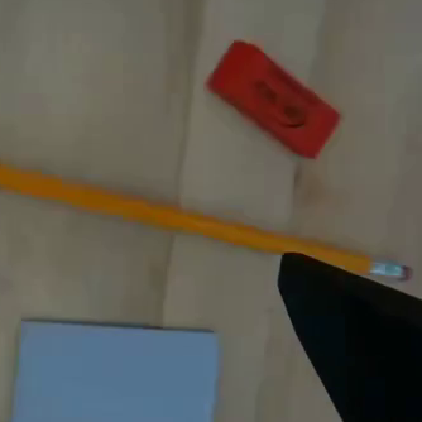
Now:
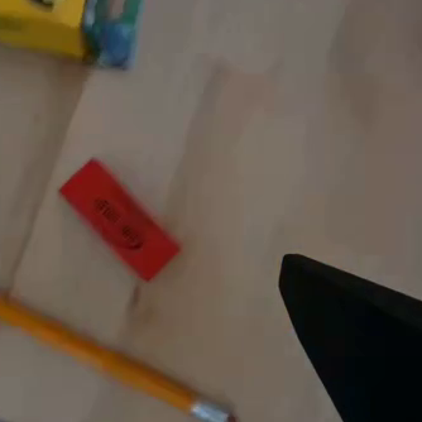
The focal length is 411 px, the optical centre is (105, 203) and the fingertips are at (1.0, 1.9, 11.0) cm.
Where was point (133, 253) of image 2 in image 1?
[293, 132]
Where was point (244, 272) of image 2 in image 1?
[399, 130]
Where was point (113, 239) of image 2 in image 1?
[272, 121]
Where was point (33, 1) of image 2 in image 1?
out of view
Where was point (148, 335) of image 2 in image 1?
[315, 213]
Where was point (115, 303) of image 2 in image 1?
[282, 187]
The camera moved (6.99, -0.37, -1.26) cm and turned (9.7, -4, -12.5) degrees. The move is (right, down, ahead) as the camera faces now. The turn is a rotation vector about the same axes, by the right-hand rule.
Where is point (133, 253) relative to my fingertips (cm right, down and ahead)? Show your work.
Match in image 1: (293, 132)
Lens distortion: small
With the camera's turn undone = (293, 132) rotated by (-9.7, 4, 12.5) degrees = (331, 247)
Parallax in x = 331 - 133 = 198 px
Pixels from centre = 331 - 105 = 226 px
Depth = (focal length * move right - pixels from centre * move ahead) / parallax = (411 * 6.99 - 226 * (-1.26)) / 198 = (2872.89 - (-284.76)) / 198 = 3157.65 / 198 = 15.9 cm
Right of the camera = (x - centre x) * depth / focal length = (133 - 105) * 15.9 / 411 = 1.1 cm
Down from the camera = (y - centre y) * depth / focal length = (253 - 203) * 15.9 / 411 = 1.9 cm
From the fingertips = (right, down, depth) - fingertips = (1.1, 1.9, 15.9) - (1.0, 1.9, 11.0) = (0.1, 0.0, 4.9) cm
Between the fingers? no
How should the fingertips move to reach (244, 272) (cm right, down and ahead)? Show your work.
Match in image 1: (399, 130)
Lens distortion: small
With the camera's turn undone = (399, 130) rotated by (-9.7, 4, 12.5) degrees = (446, 269)
Parallax in x = 446 - 244 = 202 px
Pixels from centre = 446 - 105 = 341 px
Depth = (focal length * move right - pixels from centre * move ahead) / parallax = (411 * 6.99 - 341 * (-1.26)) / 202 = (2872.89 - (-429.66)) / 202 = 3302.55 / 202 = 16.3 cm
Right of the camera = (x - centre x) * depth / focal length = (244 - 105) * 16.3 / 411 = 5.5 cm
Down from the camera = (y - centre y) * depth / focal length = (272 - 203) * 16.3 / 411 = 2.7 cm
From the fingertips = (right, down, depth) - fingertips = (5.5, 2.7, 16.3) - (1.0, 1.9, 11.0) = (4.5, 0.8, 5.3) cm
Between the fingers? no
